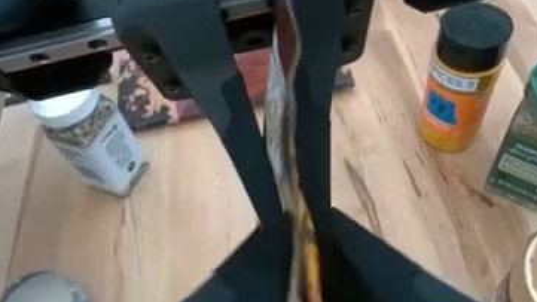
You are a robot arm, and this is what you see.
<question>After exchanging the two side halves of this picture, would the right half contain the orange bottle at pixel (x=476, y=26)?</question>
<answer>No</answer>
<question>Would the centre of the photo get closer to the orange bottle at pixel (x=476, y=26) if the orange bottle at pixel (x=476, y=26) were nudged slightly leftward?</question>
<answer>Yes</answer>
